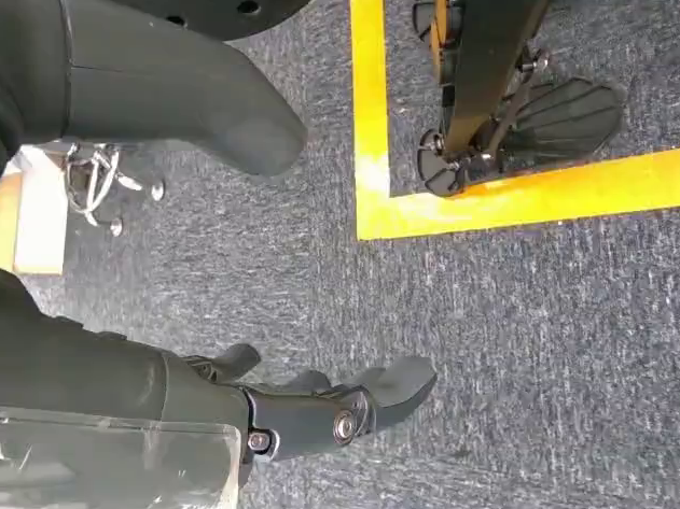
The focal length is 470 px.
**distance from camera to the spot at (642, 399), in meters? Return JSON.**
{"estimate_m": 0.526}

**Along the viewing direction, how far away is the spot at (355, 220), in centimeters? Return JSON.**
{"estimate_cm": 75.7}

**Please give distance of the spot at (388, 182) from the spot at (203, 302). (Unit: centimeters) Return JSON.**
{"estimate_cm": 48.6}

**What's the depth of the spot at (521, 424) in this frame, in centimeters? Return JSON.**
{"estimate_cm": 59.4}

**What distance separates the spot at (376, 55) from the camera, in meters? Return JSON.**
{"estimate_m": 0.748}

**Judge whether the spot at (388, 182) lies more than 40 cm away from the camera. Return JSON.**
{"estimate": true}

